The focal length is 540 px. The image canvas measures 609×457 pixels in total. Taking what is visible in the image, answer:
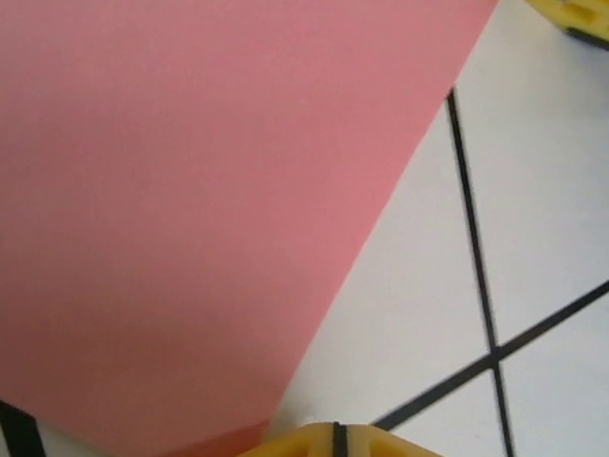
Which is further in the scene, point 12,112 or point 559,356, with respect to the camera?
point 559,356

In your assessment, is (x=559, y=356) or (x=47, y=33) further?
(x=559, y=356)

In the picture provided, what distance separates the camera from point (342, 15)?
10.8 cm

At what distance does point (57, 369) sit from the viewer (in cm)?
7.6

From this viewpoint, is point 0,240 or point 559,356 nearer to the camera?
point 0,240

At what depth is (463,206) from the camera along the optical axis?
127mm

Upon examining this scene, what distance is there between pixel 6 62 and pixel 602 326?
169 mm

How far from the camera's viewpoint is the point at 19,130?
7.5cm

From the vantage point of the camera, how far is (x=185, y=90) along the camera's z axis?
0.089m

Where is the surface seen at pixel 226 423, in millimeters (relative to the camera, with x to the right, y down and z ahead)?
(-13, 33, 89)

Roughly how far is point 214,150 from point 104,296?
2.9 centimetres

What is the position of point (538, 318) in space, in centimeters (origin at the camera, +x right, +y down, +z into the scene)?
(6.4, 2.5, 14.3)

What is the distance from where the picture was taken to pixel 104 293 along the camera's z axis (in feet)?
0.261

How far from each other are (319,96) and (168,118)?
3.1 cm

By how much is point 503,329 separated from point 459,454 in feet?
0.109

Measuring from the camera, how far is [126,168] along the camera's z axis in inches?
3.25

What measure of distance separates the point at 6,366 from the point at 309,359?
4.9 cm

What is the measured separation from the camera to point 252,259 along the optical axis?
0.308ft

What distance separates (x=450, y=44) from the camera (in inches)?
4.97

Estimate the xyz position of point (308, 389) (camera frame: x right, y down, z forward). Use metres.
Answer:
(0.001, 0.030, 0.099)
